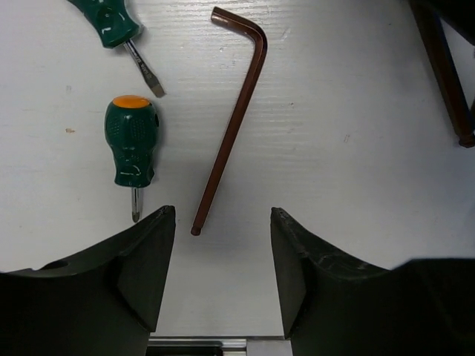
- gripper right or left of the stubby screwdriver at (x=131, y=144)?
= right
- Picture the gripper moving 10 cm forward the way it points: would its fingertips end up past the stubby screwdriver at (x=131, y=144)? Reply YES or NO.
= YES
- Which way, left or right, should the loose hex key at (x=234, y=126) be dragged across the image to reach the stubby screwdriver at (x=131, y=144)?
= left
